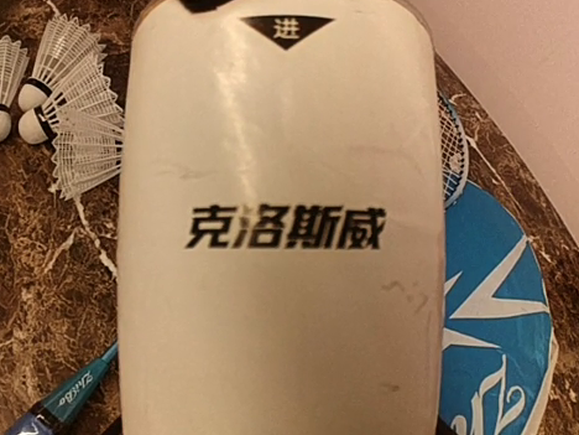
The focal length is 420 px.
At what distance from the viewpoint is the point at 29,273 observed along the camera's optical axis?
231mm

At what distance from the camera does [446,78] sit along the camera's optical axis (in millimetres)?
543

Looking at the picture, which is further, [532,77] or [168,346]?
[532,77]

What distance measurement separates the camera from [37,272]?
234 millimetres

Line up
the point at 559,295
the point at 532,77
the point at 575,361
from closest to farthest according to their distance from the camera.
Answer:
1. the point at 575,361
2. the point at 559,295
3. the point at 532,77

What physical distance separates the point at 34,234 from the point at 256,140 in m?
0.252

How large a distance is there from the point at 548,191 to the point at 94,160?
0.544 meters

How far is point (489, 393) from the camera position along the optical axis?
0.915 feet

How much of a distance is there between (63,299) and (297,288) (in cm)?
23.0

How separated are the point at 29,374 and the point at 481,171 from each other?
1.541 feet

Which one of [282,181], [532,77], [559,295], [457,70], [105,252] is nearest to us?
[282,181]

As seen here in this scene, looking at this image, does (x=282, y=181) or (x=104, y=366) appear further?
(x=104, y=366)

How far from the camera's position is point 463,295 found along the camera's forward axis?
327mm

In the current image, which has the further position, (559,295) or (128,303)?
(559,295)

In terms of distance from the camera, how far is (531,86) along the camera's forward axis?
19.32 inches

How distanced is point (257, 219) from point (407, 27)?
3.9 cm

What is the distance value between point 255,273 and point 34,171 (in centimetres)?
28.2

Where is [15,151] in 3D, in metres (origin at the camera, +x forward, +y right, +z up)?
(0.268, -0.204, 0.049)

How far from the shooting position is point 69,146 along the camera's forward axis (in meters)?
0.271

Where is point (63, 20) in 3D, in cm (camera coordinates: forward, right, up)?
(28.2, -18.0, 15.9)

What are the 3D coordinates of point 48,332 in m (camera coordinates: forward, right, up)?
(0.219, -0.143, -0.069)

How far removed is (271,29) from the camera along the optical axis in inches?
2.14

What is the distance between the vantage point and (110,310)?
0.241 m
